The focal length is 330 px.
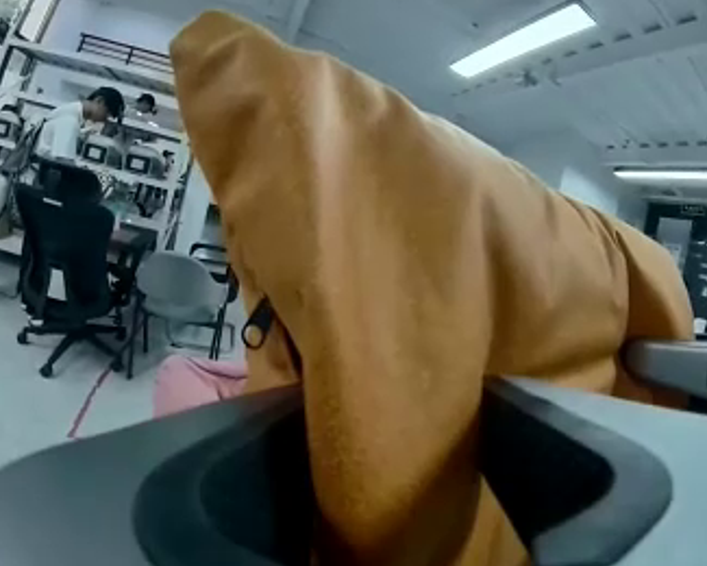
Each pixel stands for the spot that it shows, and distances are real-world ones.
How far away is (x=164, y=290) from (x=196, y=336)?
86.8 cm

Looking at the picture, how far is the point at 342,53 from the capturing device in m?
2.889

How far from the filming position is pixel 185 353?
2.122m

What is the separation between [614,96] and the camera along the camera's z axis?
205.3 cm

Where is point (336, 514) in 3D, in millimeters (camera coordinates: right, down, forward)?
(-6, 65, 86)

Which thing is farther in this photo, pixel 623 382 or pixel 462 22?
pixel 462 22

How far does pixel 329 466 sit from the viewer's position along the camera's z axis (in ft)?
0.274

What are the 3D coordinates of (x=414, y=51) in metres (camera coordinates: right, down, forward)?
(0.526, -2.183, 2.569)

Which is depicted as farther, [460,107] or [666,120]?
[460,107]

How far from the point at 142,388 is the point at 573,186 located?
4.378 meters

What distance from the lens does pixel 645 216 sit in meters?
3.848

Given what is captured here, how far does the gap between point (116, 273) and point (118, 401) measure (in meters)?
0.682

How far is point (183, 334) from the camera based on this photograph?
235.4 cm

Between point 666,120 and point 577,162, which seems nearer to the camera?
point 666,120

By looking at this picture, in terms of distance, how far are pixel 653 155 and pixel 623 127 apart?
621 mm

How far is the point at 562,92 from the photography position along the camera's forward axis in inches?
92.99

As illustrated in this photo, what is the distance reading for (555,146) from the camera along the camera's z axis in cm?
319.4

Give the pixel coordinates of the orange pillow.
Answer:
(390, 395)
